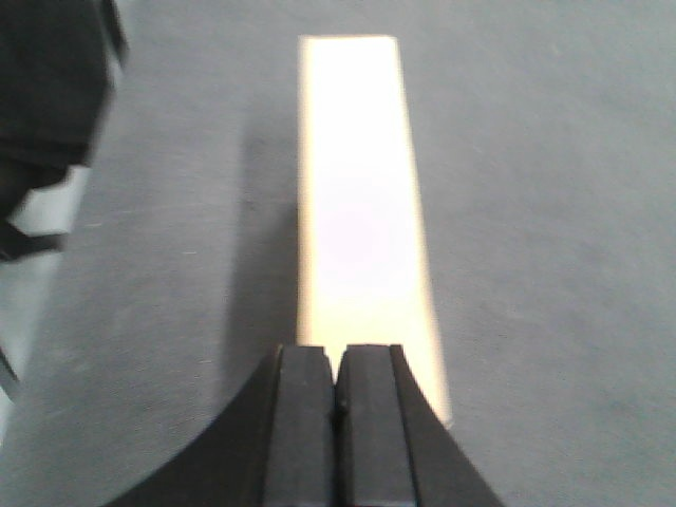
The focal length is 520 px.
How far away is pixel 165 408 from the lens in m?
0.34

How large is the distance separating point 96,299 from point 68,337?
31 millimetres

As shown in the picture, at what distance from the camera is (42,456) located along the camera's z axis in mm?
320

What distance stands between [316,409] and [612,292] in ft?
1.28

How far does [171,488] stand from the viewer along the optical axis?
2.77 inches

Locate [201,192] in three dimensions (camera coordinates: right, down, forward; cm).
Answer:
(-10.4, -3.2, 42.5)

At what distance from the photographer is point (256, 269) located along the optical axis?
0.39 metres

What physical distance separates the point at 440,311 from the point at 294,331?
11.1 centimetres

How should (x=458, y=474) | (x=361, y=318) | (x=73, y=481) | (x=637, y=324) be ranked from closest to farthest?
(x=458, y=474) < (x=361, y=318) < (x=73, y=481) < (x=637, y=324)

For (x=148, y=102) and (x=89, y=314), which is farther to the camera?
(x=148, y=102)

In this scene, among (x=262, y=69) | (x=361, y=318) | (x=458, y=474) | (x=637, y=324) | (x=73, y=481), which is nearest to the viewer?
(x=458, y=474)

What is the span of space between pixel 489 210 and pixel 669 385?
0.589 ft

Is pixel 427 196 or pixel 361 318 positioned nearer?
pixel 361 318

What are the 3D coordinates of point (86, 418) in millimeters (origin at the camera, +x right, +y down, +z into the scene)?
(-155, 120, 332)

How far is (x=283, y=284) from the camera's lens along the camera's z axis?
38.6 cm

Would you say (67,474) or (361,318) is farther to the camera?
(67,474)

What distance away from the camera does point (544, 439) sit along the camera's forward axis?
34.6cm

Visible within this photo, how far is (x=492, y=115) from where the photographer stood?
494mm

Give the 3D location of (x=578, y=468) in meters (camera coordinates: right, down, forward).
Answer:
(0.162, 0.154, 0.338)

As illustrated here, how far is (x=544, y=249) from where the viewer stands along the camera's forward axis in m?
0.42

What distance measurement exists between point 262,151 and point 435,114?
0.17 metres

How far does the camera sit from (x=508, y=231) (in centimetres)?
42.8

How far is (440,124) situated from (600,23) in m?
0.26
